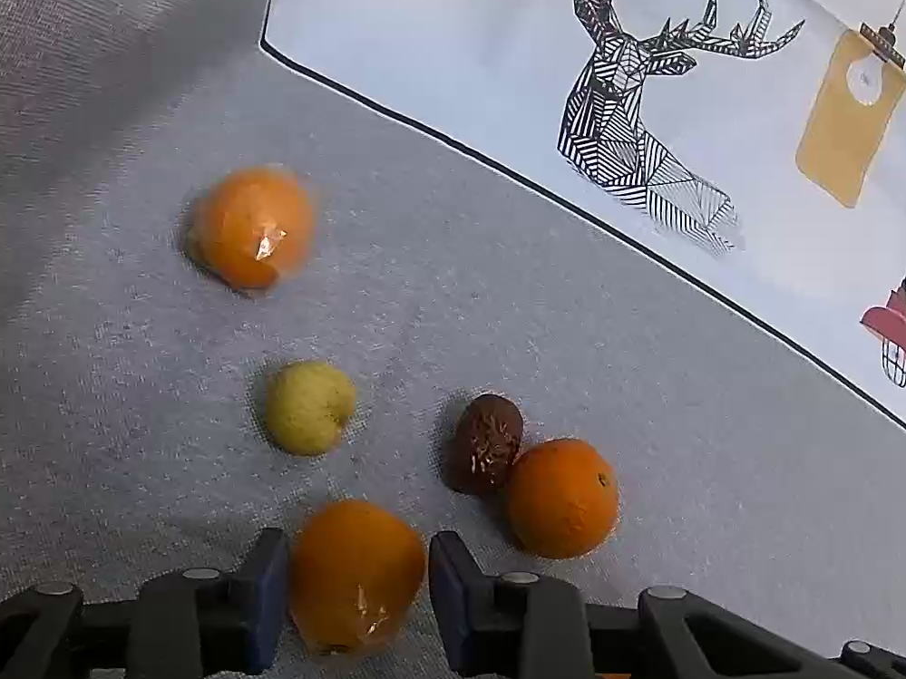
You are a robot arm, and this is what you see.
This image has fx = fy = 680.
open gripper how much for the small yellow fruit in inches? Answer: 1.0 inches
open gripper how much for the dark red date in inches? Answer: 0.9 inches
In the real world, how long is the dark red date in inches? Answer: 1.3 inches
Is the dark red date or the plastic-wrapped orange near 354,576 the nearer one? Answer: The plastic-wrapped orange
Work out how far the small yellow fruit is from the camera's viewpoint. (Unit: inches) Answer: 7.4 inches
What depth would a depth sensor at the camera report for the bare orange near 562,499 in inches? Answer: 7.5 inches
